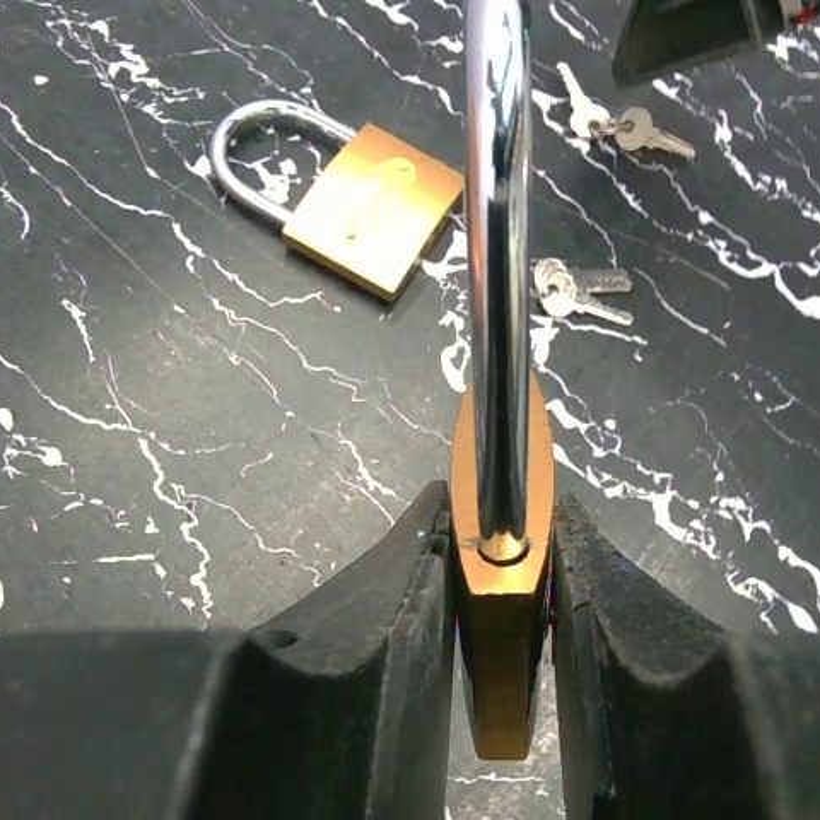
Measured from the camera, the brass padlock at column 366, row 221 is 11.6 inches away.
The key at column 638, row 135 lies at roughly 14.4 inches from the camera.
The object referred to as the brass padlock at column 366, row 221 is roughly 4.0 inches long.
